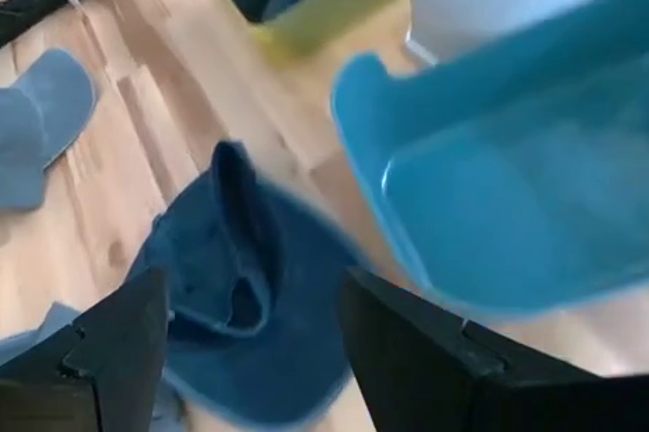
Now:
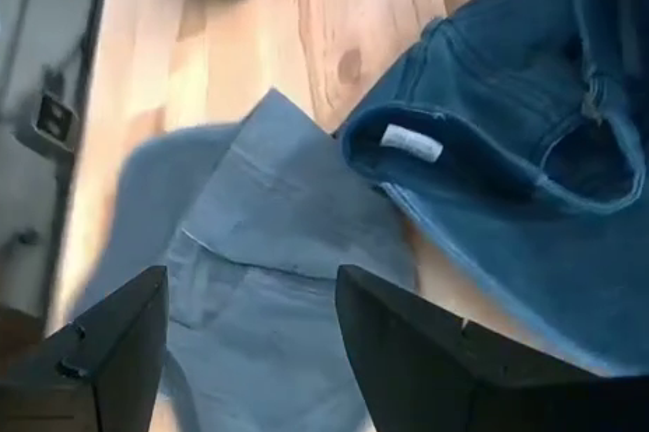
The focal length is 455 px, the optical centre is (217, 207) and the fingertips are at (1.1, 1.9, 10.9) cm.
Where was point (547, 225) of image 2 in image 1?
[232, 349]
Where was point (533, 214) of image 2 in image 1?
[223, 344]
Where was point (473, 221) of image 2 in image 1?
[192, 360]
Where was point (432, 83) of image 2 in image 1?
[162, 262]
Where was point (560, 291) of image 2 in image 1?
[242, 389]
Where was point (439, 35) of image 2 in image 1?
[161, 229]
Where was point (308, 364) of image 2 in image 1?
out of view
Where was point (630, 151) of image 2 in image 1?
[258, 293]
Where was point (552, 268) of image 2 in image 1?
[237, 376]
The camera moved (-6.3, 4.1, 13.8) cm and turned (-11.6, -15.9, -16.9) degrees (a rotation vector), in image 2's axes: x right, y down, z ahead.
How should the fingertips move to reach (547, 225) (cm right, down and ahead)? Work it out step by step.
Match in image 1: (232, 349)
Lens distortion: small
With the camera's turn undone = (232, 349) rotated by (11.6, 15.9, 16.9) degrees = (329, 274)
Shift in x = 329 - 547 = -218 px
Pixels from centre = 329 - 217 = 112 px
Depth = (focal length * move right - pixels from centre * move ahead) / shift = (455 * (-6.3) - 112 * 13.8) / (-218) = (-2866.5 - 1545.6) / (-218) = -4412.1 / (-218) = 20.2 cm
Right of the camera ≈ 14.8 cm
Down from the camera ≈ 0.8 cm
From the fingertips = (right, down, depth) - fingertips = (14.8, 0.8, 20.2) - (1.1, 1.9, 10.9) = (13.7, -1.1, 9.3) cm
Between the fingers? no
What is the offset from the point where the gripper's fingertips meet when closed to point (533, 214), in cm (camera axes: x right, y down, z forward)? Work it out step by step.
Match in image 1: (223, 344)
Lens distortion: small
With the camera's turn undone = (223, 344) rotated by (11.6, 15.9, 16.9) degrees = (322, 266)
Shift in x = 322 - 533 = -211 px
Pixels from centre = 322 - 217 = 105 px
Depth = (focal length * move right - pixels from centre * move ahead) / shift = (455 * (-6.3) - 105 * 13.8) / (-211) = (-2866.5 - 1449) / (-211) = -4315.5 / (-211) = 20.5 cm
Right of the camera ≈ 14.4 cm
Down from the camera ≈ 0.3 cm
From the fingertips = (right, down, depth) - fingertips = (14.4, 0.3, 20.5) - (1.1, 1.9, 10.9) = (13.3, -1.6, 9.6) cm
Between the fingers? no
